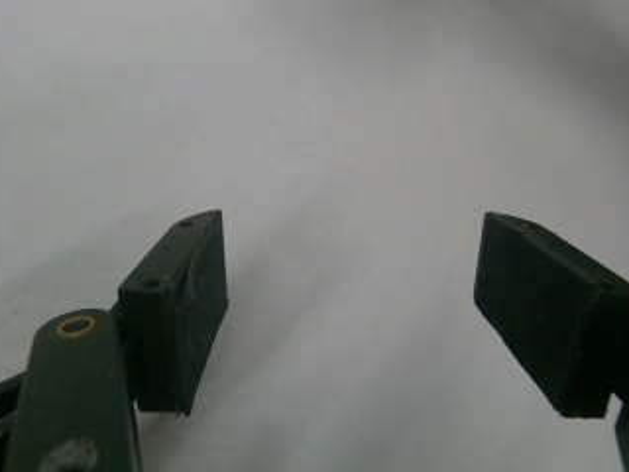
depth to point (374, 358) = 14.1 cm.
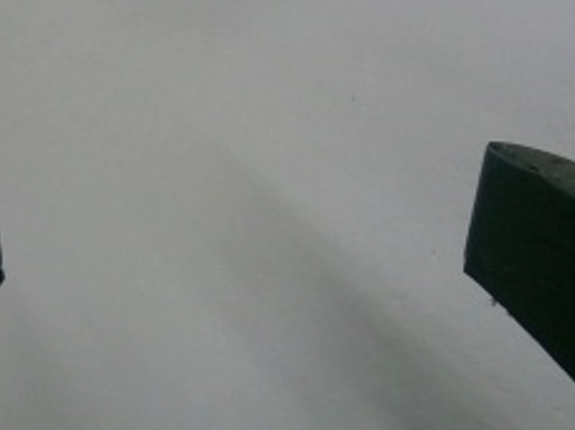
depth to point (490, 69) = 18.5 cm.
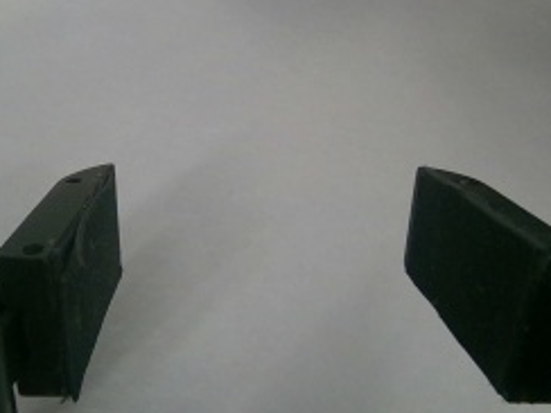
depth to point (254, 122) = 17.8 cm.
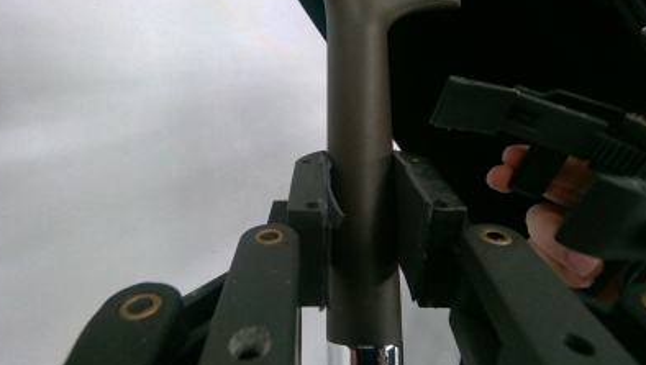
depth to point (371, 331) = 7.9 cm.
